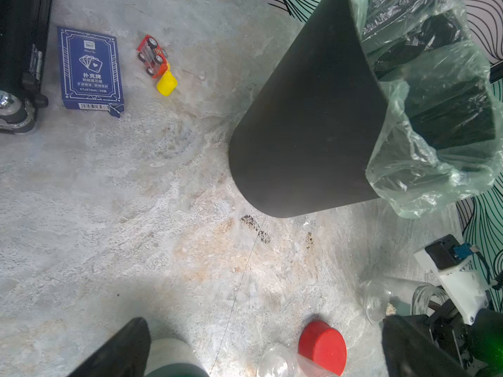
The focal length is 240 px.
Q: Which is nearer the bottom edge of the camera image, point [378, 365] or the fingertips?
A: Point [378, 365] is nearer the bottom of the camera image than the fingertips.
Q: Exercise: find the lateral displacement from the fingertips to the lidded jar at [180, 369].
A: About 2.7in left.
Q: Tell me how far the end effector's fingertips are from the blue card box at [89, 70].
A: About 13.1in.
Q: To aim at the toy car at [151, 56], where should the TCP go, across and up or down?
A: Just 6.0in left and 3.7in up.
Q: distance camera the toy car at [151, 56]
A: Close to 12.5in.
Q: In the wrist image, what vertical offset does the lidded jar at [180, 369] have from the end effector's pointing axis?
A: 4.6in down.
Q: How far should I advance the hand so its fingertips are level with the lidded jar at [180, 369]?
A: 1.8in in the pointing direction.
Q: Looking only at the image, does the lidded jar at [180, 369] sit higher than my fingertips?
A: No.
